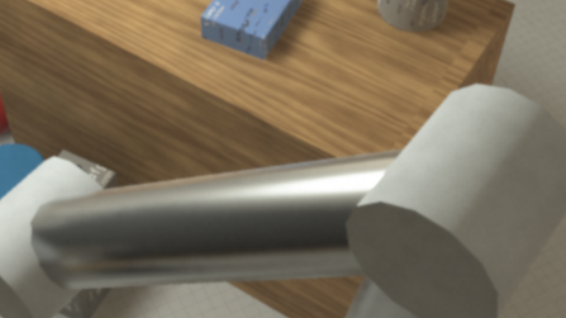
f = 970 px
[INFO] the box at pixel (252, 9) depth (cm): 87.8
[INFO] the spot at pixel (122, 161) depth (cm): 104.1
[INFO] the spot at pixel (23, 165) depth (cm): 103.5
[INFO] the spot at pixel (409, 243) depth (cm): 41.3
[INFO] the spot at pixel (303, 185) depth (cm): 46.9
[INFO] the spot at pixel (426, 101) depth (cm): 85.5
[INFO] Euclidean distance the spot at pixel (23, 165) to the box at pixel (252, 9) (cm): 32.6
